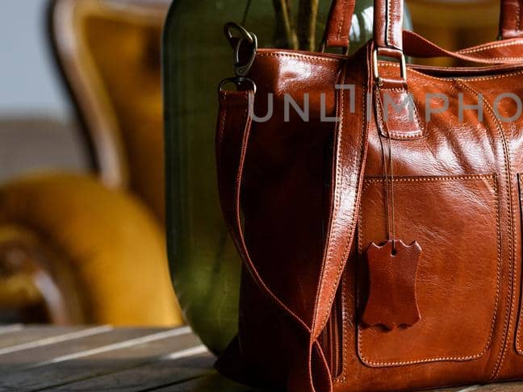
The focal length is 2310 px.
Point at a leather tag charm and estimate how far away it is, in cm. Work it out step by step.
Position in the image: (391, 285)
Edges: (387, 331), (395, 238)
Size in pixels = √((395 − 387)² + (331 − 238)²) = 93 px
True size ≈ 7.4 cm
Distance from the camera = focal length × true size ÷ size in pixels = 2310 × 7.4 ÷ 93 = 183.8 cm
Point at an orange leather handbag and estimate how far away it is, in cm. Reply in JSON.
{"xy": [444, 158], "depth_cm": 186.2}
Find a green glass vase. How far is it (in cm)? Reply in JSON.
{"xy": [198, 116], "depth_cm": 205.2}
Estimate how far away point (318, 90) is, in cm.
184.4
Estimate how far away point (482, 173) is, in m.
1.873
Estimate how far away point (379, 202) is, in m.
1.836
